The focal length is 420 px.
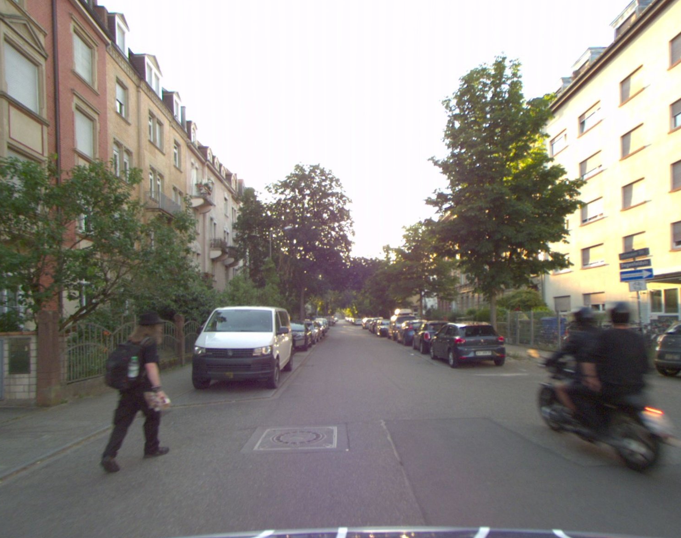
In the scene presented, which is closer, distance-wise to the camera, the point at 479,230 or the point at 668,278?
the point at 479,230

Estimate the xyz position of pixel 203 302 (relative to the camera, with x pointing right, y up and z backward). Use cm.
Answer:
(-608, -157, -1857)

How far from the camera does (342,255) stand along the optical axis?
38.1m

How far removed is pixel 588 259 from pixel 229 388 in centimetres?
2570

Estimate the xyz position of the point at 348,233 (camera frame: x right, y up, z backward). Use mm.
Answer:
(728, 2698, -34216)

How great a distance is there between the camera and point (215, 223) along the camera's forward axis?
1538 inches

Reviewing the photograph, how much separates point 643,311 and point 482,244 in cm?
1333

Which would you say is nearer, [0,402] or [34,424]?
[34,424]

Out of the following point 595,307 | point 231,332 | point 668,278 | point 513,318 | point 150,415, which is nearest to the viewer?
point 150,415

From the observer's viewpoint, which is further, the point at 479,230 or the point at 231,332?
the point at 479,230

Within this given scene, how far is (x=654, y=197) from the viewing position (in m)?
21.2

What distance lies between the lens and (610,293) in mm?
24096

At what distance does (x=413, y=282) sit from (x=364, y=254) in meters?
7.25

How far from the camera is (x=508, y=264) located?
1622 centimetres

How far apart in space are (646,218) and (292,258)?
79.1 ft

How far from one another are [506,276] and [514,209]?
2268 mm

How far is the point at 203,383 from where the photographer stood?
8.74 meters

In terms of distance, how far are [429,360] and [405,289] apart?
12.7 meters

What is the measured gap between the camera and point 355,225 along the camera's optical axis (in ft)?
115

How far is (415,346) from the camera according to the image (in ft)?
66.5

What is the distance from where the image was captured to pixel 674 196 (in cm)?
1986

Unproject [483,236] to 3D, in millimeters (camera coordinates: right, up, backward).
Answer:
(5229, 1122, -15389)

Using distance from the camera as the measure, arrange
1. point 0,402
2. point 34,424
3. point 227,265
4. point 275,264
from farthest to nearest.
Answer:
point 227,265 → point 275,264 → point 0,402 → point 34,424
